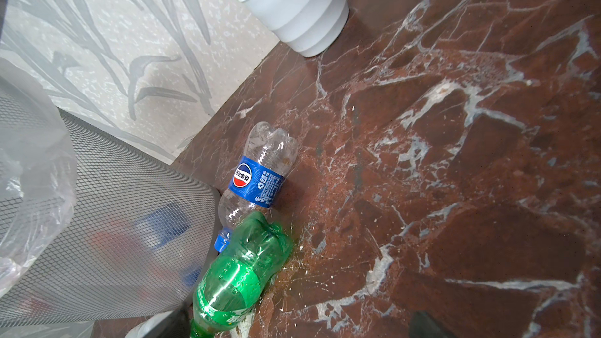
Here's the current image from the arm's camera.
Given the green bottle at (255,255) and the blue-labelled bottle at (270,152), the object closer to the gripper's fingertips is the green bottle.
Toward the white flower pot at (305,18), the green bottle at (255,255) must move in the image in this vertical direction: up.
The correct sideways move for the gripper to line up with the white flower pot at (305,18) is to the right.
